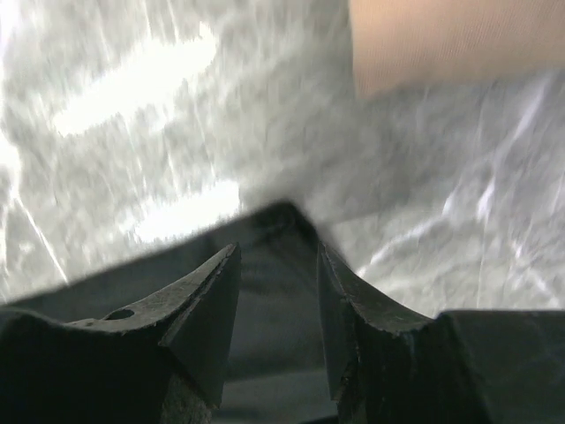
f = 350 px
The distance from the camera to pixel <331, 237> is 17 cm.
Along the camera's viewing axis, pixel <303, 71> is 13 cm out.
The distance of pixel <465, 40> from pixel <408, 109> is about 4 cm.
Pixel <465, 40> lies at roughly 10 cm from the camera.
